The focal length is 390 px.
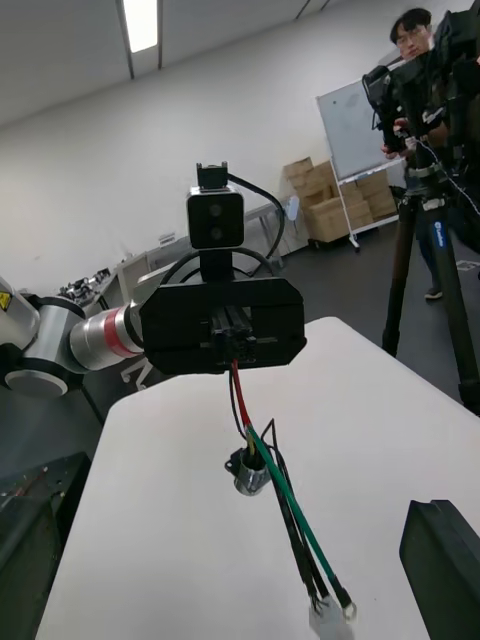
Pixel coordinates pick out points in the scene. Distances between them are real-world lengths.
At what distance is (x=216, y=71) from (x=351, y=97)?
60.63 inches

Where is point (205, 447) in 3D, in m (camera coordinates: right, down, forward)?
(-0.059, 0.256, 0.795)

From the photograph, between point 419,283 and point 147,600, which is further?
point 419,283

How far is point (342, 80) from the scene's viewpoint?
447.4cm

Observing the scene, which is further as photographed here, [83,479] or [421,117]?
[83,479]

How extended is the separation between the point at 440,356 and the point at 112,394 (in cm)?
242.2

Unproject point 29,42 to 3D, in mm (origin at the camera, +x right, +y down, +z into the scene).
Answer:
(-1685, -2294, 3197)

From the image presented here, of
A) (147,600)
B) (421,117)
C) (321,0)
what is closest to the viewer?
(147,600)

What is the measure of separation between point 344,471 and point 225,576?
0.229m

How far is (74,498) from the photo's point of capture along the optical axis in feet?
6.087

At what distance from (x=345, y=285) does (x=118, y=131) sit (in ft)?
10.039

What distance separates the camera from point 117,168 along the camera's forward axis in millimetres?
4465

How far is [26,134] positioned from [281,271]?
3247mm

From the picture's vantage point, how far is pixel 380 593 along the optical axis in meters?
0.425

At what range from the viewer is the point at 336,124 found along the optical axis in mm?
4056

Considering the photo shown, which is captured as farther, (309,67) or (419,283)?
(309,67)

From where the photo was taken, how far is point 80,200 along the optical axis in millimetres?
4506

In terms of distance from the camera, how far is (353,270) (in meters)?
3.781

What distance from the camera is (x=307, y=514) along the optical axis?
55.7cm

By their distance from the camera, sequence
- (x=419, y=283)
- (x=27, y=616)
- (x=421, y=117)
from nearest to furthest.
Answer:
1. (x=27, y=616)
2. (x=421, y=117)
3. (x=419, y=283)

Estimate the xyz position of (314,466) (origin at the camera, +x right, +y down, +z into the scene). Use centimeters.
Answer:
(13.0, 23.7, 63.9)

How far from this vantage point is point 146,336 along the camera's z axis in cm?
27.4

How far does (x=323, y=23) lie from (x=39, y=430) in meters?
5.083
